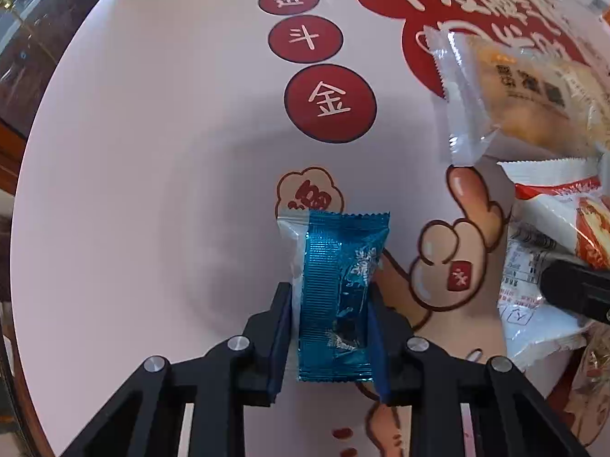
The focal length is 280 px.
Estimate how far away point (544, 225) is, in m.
0.08
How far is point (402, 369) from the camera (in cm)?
6.9
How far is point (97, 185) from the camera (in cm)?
14.5
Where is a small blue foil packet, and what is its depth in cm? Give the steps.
Position in the image: (342, 295)
Opposite edges: (300, 293), (368, 298)
Span in the image = √((368 − 300)² + (298 − 293)²) = 68 px
True span ≈ 2.6 cm
Distance = focal length × true span / span in the image = 280 × 2.6 / 68 = 10.7 cm
